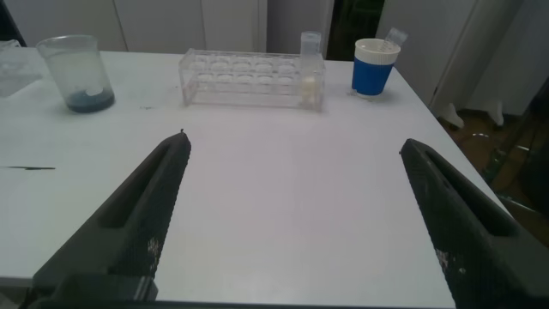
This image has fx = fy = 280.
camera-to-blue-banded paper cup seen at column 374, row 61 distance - 47.0cm
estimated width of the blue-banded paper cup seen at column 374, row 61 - 6.5cm
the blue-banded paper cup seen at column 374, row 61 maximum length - 10.2cm
